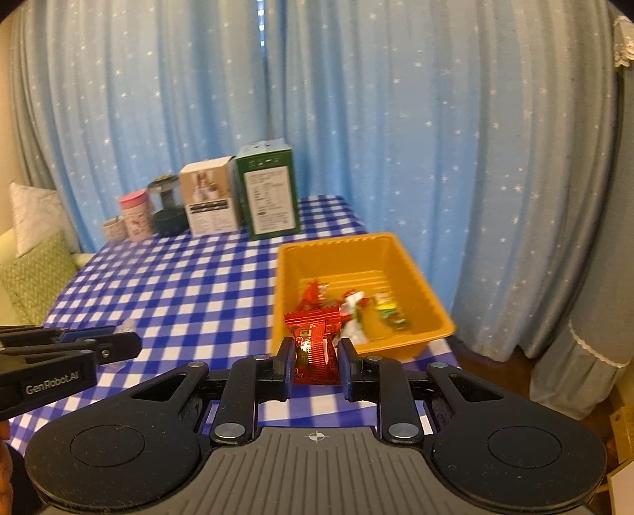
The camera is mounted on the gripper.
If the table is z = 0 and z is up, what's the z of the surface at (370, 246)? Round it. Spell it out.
five centimetres

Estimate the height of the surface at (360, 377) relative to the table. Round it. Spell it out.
twenty-three centimetres

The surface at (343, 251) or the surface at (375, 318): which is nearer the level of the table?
the surface at (375, 318)

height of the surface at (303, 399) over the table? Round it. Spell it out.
zero centimetres

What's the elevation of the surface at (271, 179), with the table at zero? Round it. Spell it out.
fourteen centimetres

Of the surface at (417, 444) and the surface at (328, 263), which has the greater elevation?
the surface at (417, 444)

